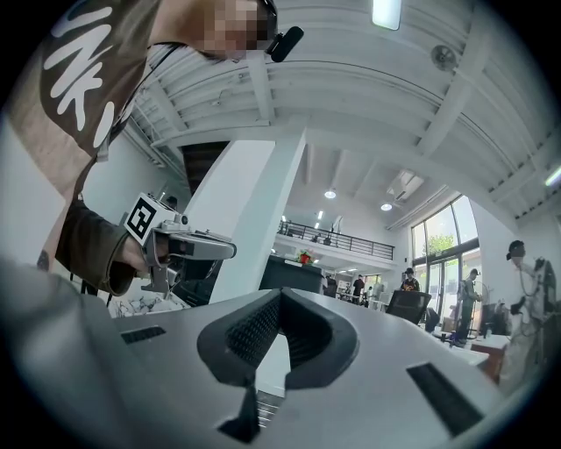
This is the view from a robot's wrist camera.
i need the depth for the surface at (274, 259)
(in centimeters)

Maybe 97.0 cm.

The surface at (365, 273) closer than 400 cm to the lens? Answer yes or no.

No.

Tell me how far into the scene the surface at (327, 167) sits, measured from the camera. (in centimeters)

It's about 613.1 cm away.

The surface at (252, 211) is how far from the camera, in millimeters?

870 mm from the camera.

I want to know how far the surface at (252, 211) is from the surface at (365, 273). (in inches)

roughly 322.5 in

